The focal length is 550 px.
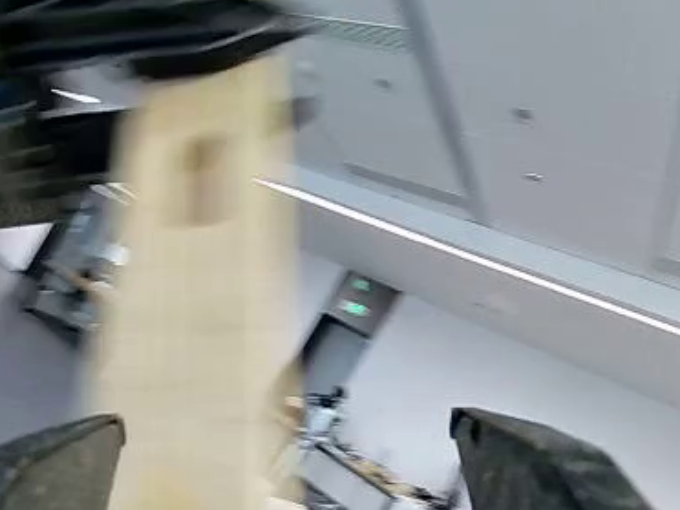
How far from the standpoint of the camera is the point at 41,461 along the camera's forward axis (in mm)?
65

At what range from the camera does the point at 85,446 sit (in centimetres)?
7.8

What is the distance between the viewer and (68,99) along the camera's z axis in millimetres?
183

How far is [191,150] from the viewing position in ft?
0.486

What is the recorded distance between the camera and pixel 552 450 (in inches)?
2.75

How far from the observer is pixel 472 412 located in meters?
0.094

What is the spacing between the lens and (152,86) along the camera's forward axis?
0.527 feet
